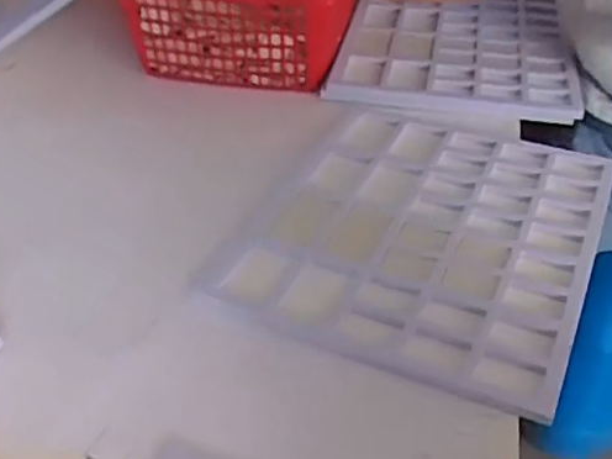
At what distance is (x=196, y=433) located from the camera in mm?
596

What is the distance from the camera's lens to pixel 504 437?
0.605 metres

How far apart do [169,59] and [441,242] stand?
50.9 cm

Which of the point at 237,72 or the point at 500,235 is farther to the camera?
the point at 237,72

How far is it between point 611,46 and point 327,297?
0.513 meters

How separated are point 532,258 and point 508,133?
0.791 ft

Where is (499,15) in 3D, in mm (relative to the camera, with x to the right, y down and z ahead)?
(297, -329, 1139)

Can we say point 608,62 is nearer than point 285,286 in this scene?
No

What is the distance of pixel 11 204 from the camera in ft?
3.643

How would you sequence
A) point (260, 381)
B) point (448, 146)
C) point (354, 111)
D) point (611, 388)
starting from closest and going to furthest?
point (260, 381) → point (448, 146) → point (354, 111) → point (611, 388)

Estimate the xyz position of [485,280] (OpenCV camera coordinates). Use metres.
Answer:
(0.178, 0.051, 0.735)

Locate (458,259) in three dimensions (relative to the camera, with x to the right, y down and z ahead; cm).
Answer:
(15.5, 3.1, 75.4)

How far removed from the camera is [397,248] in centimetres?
78.6

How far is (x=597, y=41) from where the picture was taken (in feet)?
3.060

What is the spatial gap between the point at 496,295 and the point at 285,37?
0.460 m

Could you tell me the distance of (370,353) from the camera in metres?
0.675

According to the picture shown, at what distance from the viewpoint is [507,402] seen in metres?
0.623

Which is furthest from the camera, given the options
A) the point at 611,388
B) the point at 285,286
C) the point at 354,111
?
the point at 611,388

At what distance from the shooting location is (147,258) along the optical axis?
1.173 m

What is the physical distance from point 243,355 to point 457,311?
209 millimetres

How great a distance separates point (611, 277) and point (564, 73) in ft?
0.995

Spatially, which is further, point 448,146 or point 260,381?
point 448,146

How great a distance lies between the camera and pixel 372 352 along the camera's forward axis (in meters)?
0.675
